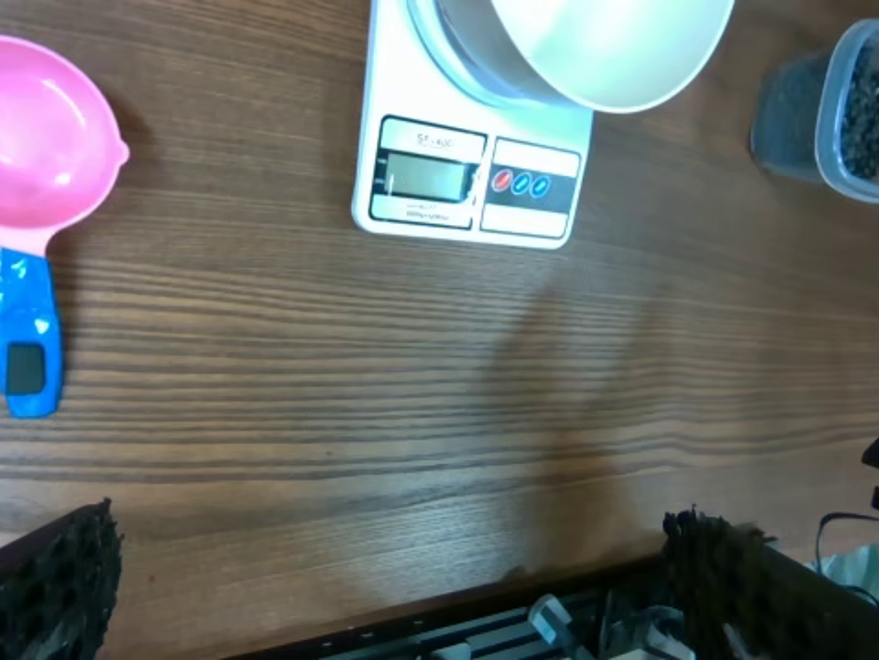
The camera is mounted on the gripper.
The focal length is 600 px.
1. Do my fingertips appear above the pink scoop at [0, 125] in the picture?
No.
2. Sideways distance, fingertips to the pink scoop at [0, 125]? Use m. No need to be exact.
Relative to the jaws, the side-to-side position of the pink scoop at [0, 125] is 0.17 m left.
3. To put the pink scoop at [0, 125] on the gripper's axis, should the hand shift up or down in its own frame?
In the tool frame, pointing straight at the pink scoop at [0, 125] requires the gripper to move up.
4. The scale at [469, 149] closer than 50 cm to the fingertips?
yes
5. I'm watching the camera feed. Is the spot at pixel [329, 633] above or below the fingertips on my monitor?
The spot at pixel [329, 633] appears below the fingertips in the photo.
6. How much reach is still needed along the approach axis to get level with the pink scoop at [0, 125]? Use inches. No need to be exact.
Along the gripper's pointing direction, the pink scoop at [0, 125] lies ahead of the fingertips by 7 in.
